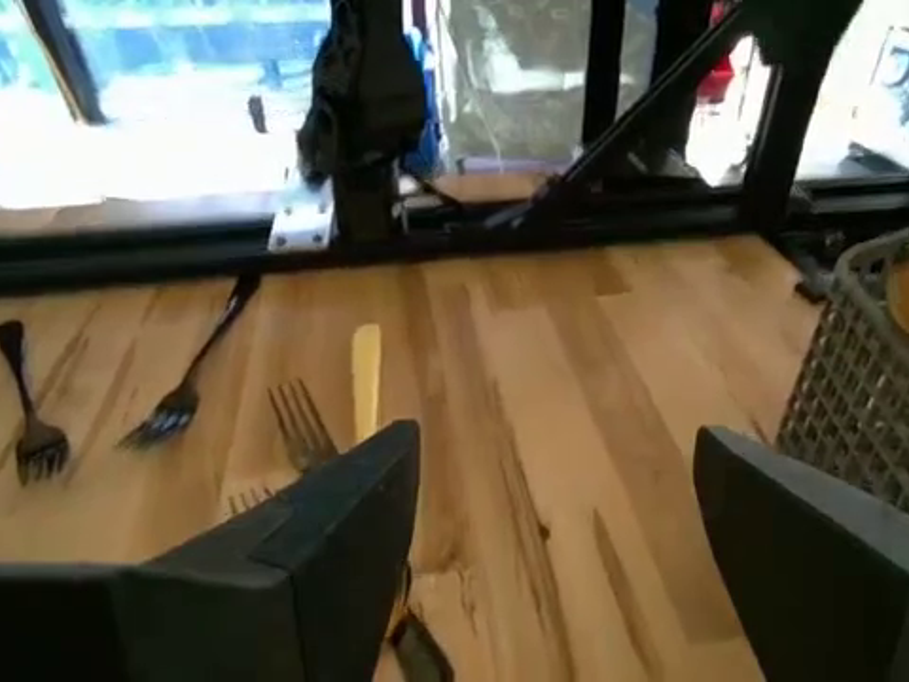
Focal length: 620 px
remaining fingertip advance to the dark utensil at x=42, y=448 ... 23 centimeters
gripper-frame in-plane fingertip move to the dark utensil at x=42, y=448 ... 29 centimeters to the left, 13 centimeters down
